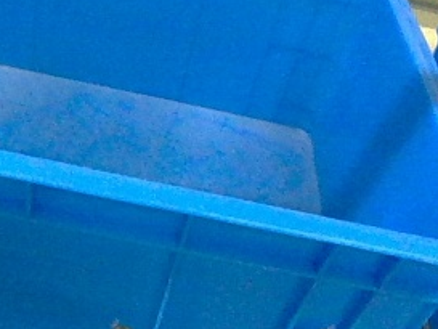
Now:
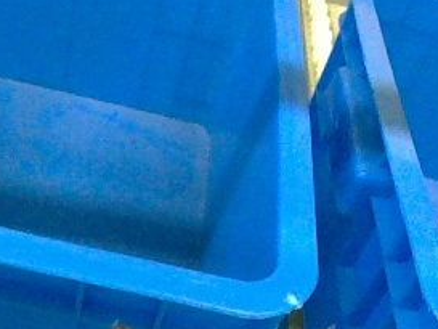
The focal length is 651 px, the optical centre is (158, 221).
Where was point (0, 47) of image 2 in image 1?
[124, 62]
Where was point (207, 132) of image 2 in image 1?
[310, 136]
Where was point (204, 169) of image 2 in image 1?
[311, 167]
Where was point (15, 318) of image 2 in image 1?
[262, 281]
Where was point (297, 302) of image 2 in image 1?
out of view
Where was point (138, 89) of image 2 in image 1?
[247, 97]
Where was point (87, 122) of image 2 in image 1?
[203, 128]
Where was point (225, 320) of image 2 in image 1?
out of view
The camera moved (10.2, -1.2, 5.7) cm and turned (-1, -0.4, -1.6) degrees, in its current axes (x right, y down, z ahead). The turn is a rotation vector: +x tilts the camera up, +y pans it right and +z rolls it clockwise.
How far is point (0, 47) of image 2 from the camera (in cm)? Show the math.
Same point in image 1: (124, 62)
Lens distortion: small
With the camera's turn undone = (124, 62) rotated by (1, 0.4, 1.6) degrees = (133, 49)
Shift in x = 133 - 0 = 133 px
Pixels from centre = 133 - 158 = -25 px
Depth = (focal length · move right - pixels from centre · move ahead) / shift = (651 · 10.2 - (-25) · 5.7) / 133 = (6640.2 - (-142.5)) / 133 = 6782.7 / 133 = 51.0 cm
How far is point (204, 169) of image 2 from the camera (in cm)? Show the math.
Same point in image 1: (311, 167)
Lens distortion: small
With the camera's turn undone = (311, 167) rotated by (1, 0.4, 1.6) degrees = (318, 160)
Shift in x = 318 - 204 = 114 px
Pixels from centre = 318 - 158 = 160 px
Depth = (focal length · move right - pixels from centre · move ahead) / shift = (651 · 10.2 - 160 · 5.7) / 114 = (6640.2 - 912) / 114 = 5728.2 / 114 = 50.2 cm
